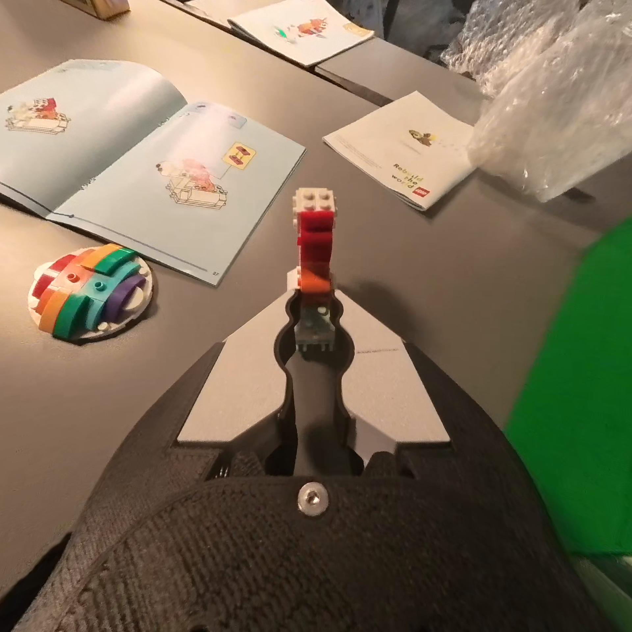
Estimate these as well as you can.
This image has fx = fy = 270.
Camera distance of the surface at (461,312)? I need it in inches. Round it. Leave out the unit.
8
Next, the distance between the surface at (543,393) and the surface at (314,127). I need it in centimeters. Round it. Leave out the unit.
30
